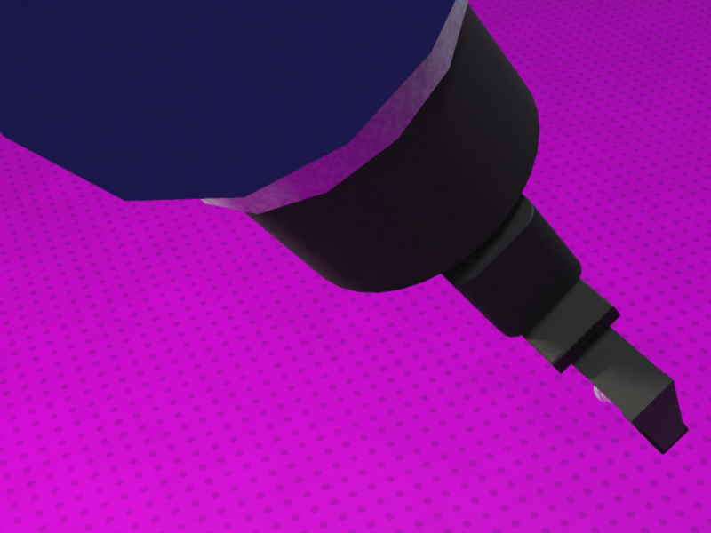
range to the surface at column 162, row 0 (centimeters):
13.7
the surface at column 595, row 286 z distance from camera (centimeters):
90.6
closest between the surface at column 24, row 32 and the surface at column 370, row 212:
surface at column 24, row 32
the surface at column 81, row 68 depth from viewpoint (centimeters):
13.4
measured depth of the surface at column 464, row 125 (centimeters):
20.7
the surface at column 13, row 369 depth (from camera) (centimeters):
86.5
